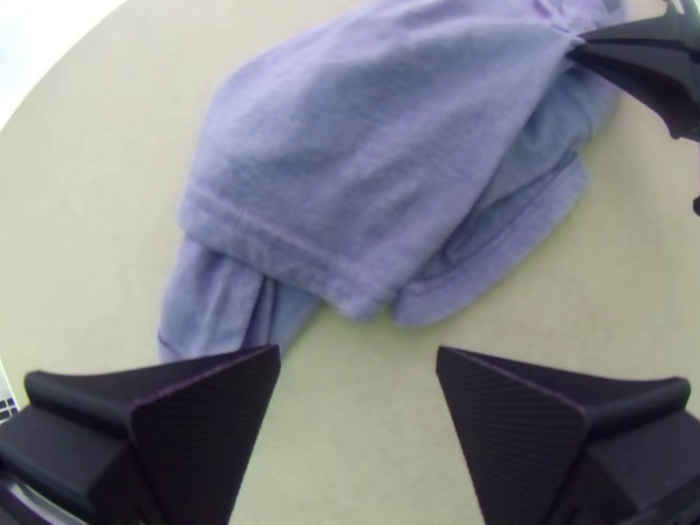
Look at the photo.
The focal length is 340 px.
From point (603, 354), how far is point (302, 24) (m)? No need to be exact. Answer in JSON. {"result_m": 0.31}
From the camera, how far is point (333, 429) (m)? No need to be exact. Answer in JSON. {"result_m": 0.18}
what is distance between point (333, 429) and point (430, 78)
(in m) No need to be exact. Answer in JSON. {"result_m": 0.19}
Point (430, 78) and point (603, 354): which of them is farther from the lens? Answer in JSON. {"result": "point (603, 354)"}
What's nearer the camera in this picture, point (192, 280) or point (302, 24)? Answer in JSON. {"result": "point (192, 280)"}
